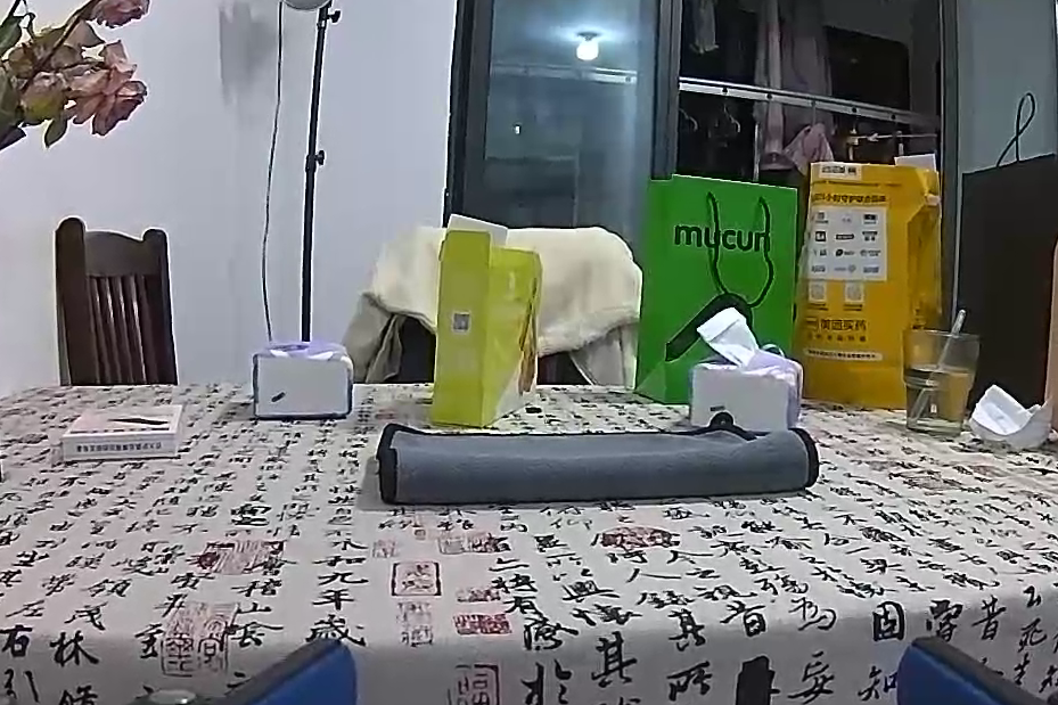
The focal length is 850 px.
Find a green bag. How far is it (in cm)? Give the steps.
Pixel: (719, 239)
Edges: (642, 287), (794, 294)
Span in pixels = √((794 − 642)² + (294 − 287)²) = 152 px
True span ≈ 18.6 cm
Depth = focal length × true span / span in pixels = 850 × 18.6 / 152 = 104.0 cm
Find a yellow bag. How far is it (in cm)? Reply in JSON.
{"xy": [870, 285], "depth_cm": 103.0}
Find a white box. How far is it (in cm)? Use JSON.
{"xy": [306, 378], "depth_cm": 79.0}
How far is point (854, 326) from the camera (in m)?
1.04
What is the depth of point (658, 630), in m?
0.35
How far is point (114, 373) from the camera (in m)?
1.19
